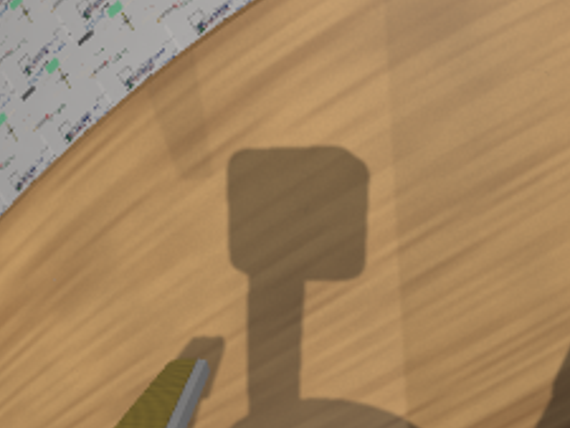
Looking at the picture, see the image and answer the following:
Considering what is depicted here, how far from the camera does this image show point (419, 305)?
147 mm

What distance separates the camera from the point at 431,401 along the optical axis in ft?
0.51

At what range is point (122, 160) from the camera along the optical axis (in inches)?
5.90

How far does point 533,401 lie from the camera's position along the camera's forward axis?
0.488ft

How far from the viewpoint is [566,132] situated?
0.422 ft

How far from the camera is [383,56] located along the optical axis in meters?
0.13

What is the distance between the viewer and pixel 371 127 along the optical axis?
137 mm
